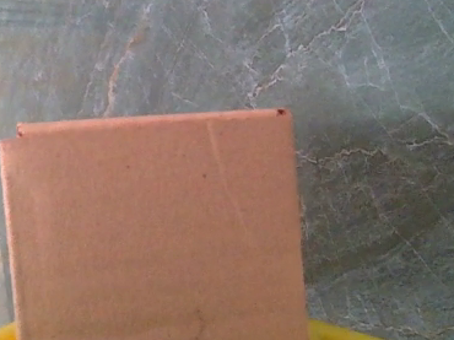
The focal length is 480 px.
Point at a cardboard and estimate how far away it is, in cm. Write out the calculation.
Location: (155, 231)
Edges: (15, 300), (302, 280)
Size in pixels = sqrt((302 - 15)^2 + (300 - 280)^2) = 288 px
Physical size ≈ 3.9 cm
Distance = focal length * physical size / size in pixels = 480 * 3.9 / 288 = 6.5 cm
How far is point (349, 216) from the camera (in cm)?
19.6
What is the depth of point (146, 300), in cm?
6.5
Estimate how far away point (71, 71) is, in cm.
42.7
